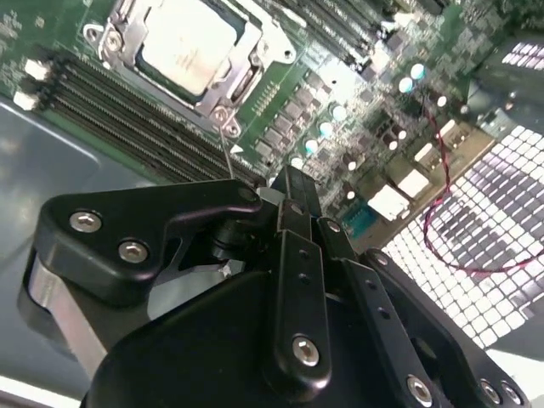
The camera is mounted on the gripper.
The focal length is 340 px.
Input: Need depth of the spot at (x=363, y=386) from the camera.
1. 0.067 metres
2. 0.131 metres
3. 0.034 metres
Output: 1
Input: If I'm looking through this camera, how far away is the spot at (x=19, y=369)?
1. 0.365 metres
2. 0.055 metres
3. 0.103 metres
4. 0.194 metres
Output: 3
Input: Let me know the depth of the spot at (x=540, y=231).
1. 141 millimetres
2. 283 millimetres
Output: 1
